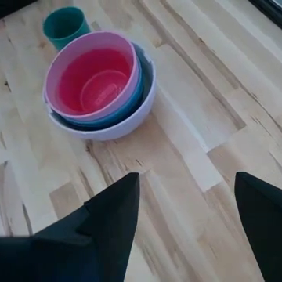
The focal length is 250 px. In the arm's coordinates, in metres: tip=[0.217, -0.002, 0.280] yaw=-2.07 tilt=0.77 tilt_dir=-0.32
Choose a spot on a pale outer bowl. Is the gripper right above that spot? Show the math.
Pale outer bowl: pixel (139, 113)
Where the gripper would land: (205, 228)
Offset right in the image ≈ -0.086 m
Offset up in the image ≈ 0.155 m
Image right, in the arm's axes = (cos(yaw), sin(yaw)) = (cos(-2.07), sin(-2.07)) = (-0.479, -0.878)
Image up, in the arm's axes = (-sin(yaw), cos(yaw)) = (0.878, -0.479)
Move = offset right × image right + offset up × image up = -0.086 × (-0.479, -0.878) + 0.155 × (0.878, -0.479) = (0.177, 0.001) m
Goal = tip + move = (0.217, -0.002) + (0.177, 0.001) = (0.394, -0.001) m
Length of the move = √(0.177² + 0.001²) = 0.177 m
Lined up (within 0.02 m)? 0.177 ≥ 0.02, so no
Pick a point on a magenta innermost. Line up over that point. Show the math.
Magenta innermost: pixel (90, 81)
Where the gripper would land: (205, 228)
Offset right in the image ≈ -0.185 m
Offset up in the image ≈ 0.242 m
Image right, in the arm's axes = (cos(yaw), sin(yaw)) = (cos(-2.07), sin(-2.07)) = (-0.479, -0.878)
Image up, in the arm's axes = (-sin(yaw), cos(yaw)) = (0.878, -0.479)
Move = offset right × image right + offset up × image up = -0.185 × (-0.479, -0.878) + 0.242 × (0.878, -0.479) = (0.301, 0.047) m
Goal = tip + move = (0.217, -0.002) + (0.301, 0.047) = (0.518, 0.045) m
Length of the move = √(0.301² + 0.047²) = 0.305 m
Lined up before moving (within 0.02 m)? 0.305 ≥ 0.02, so no
